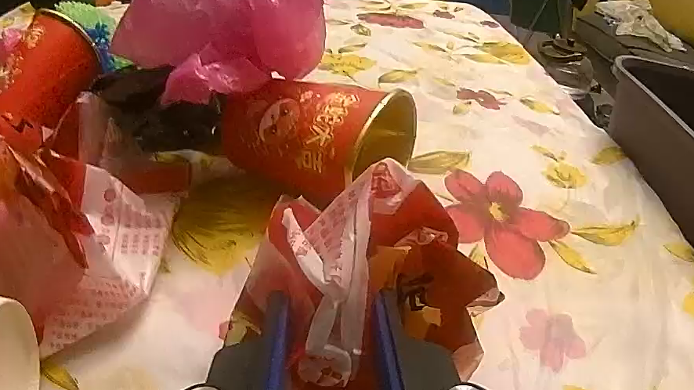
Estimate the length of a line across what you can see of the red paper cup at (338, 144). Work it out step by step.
Actual size ≈ 9.9 cm
Endpoints: (222, 136), (411, 150)
Size in pixels = √((411 − 222)² + (150 − 136)²) = 190 px
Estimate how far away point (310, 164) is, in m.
0.218
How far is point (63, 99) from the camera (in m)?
0.289
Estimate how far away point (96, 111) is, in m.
0.220
